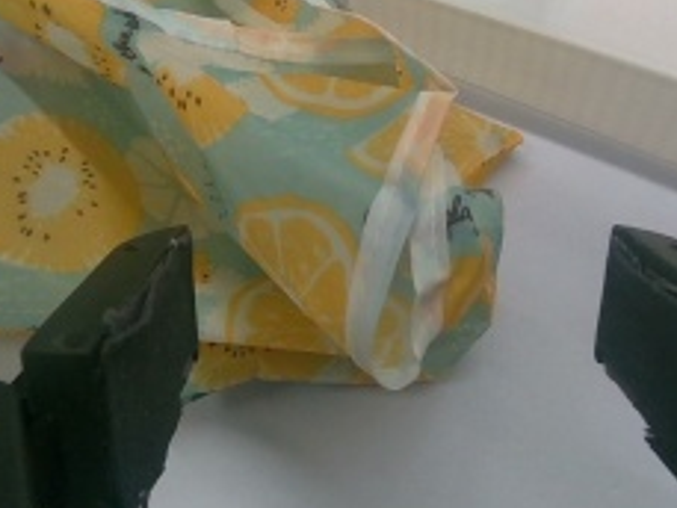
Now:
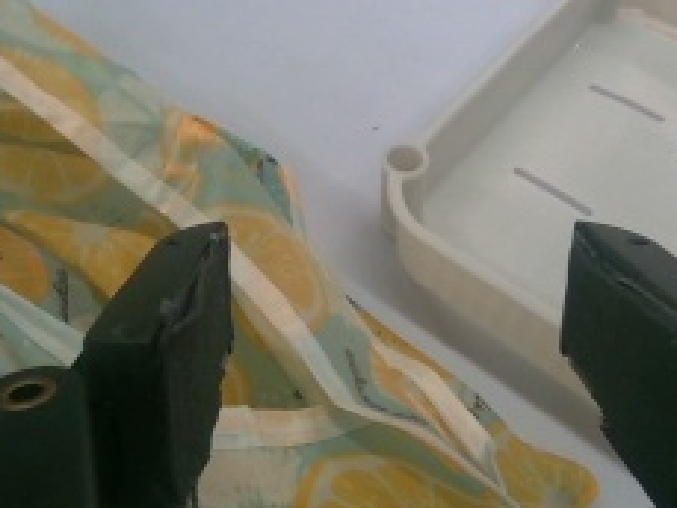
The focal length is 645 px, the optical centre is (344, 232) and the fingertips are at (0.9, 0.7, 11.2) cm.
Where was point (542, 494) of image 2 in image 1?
[476, 135]
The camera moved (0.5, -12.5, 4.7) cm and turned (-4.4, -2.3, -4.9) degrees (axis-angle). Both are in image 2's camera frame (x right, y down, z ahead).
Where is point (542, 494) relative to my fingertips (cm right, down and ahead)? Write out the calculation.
Match in image 1: (476, 135)
Lens distortion: small
With the camera's turn undone = (476, 135) rotated by (4.4, 2.3, 4.9) degrees = (515, 96)
Disparity in y = 96 − 494 = -398 px
Pixels from centre = 96 − 232 = -136 px
Depth = (focal length × move down − pixels from centre × move ahead) / disparity = (645 × (-12.5) − (-136) × 4.7) / (-398) = (-8062.5 − (-639.2)) / (-398) = -7423.3 / (-398) = 18.7 cm
Right of the camera = (x − centre x) × depth / focal length = (542 − 344) × 18.7 / 645 = 5.7 cm
Down from the camera = (y − centre y) × depth / focal length = (494 − 232) × 18.7 / 645 = 7.6 cm
Offset = (right, down, depth) − fingertips = (5.7, 7.6, 18.7) − (0.9, 0.7, 11.2) = (4.8, 6.9, 7.5) cm
Between the fingers? no
